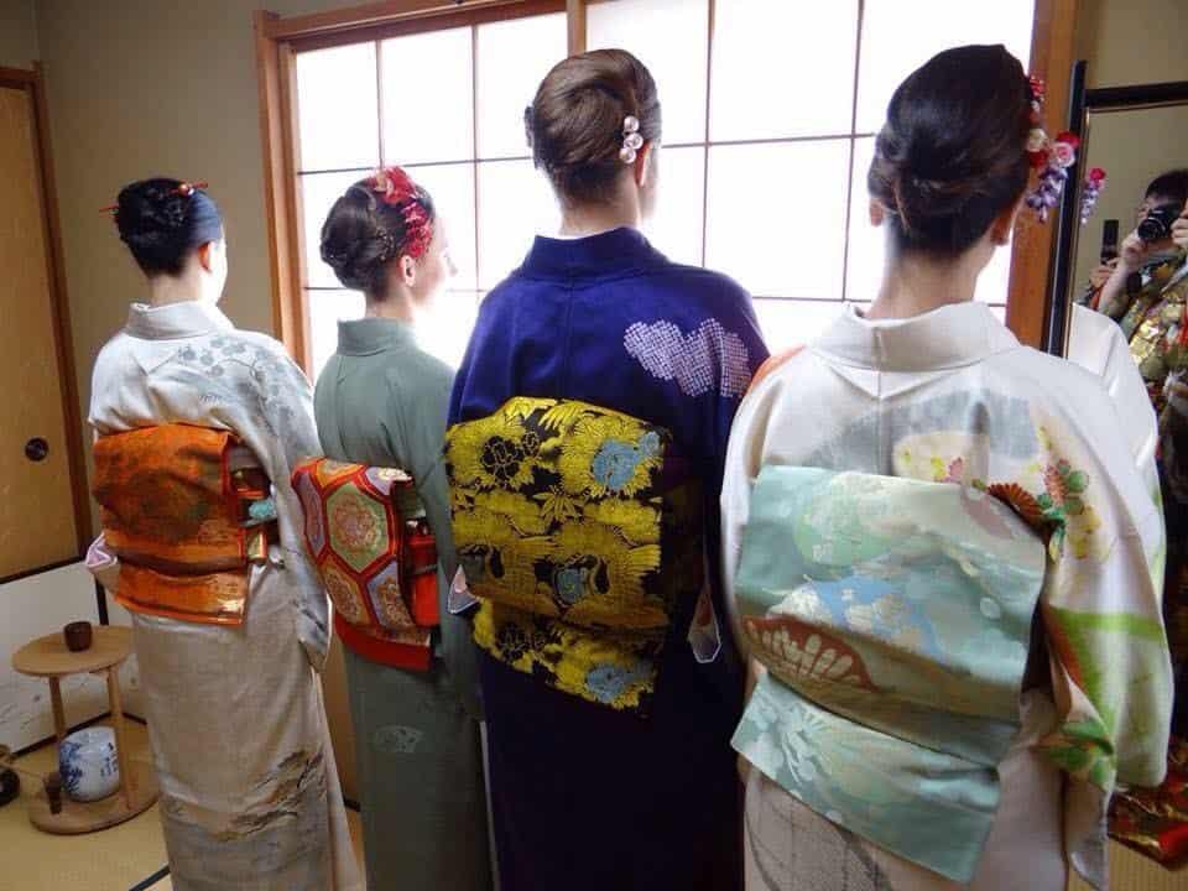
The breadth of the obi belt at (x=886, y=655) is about 0.28 m.
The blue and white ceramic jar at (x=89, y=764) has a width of 0.16 m.
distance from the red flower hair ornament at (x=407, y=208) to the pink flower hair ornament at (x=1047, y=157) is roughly 0.93 m
